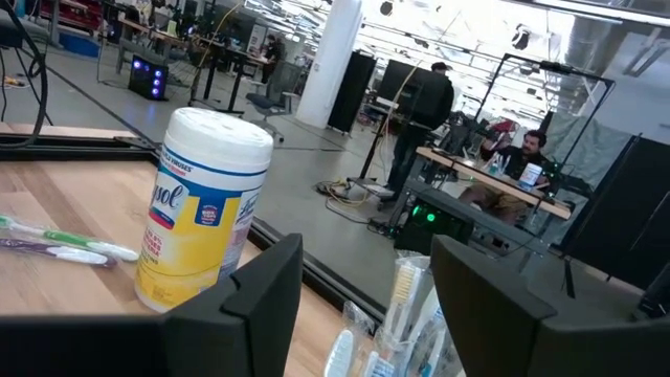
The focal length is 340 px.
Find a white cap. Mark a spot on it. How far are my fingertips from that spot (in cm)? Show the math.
Where the fingertips would meet: pixel (368, 248), depth ≈ 10.9 cm
White cap: pixel (215, 134), depth ≈ 31.2 cm
Ahead = object depth − fingertip depth = 31.2 − 10.9 = 20.3 cm
Right of the fingertips ≈ -12.0 cm
Down from the fingertips ≈ -6.9 cm
Straight-line distance = √(ahead² + right² + down²) = √(20.3² + (-12.0)² + (-6.9)²) = 24.6 cm
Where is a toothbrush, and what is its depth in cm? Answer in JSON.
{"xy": [101, 247], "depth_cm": 41.5}
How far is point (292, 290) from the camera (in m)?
0.092
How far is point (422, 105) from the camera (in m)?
3.463
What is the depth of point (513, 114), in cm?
448.9
